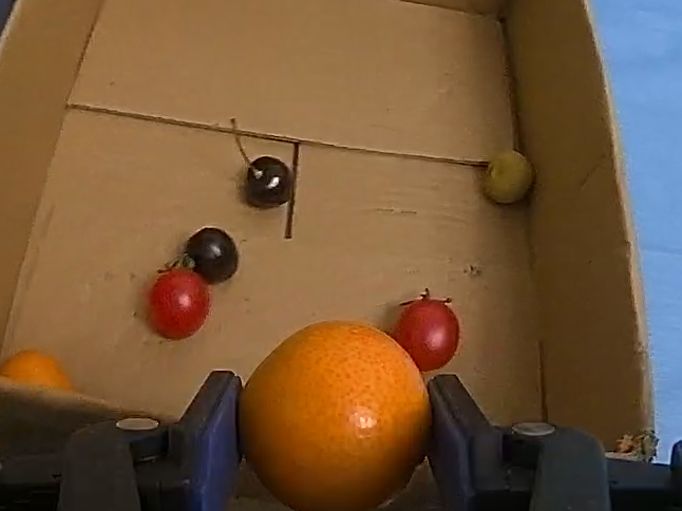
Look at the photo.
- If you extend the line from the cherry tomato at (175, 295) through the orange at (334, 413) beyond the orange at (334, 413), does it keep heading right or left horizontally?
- right
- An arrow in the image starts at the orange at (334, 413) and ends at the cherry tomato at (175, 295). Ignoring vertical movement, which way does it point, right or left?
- left
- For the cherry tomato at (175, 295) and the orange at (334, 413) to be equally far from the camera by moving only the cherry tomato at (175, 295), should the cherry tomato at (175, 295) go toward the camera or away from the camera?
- toward the camera
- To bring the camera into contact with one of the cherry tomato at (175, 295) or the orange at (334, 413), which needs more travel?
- the cherry tomato
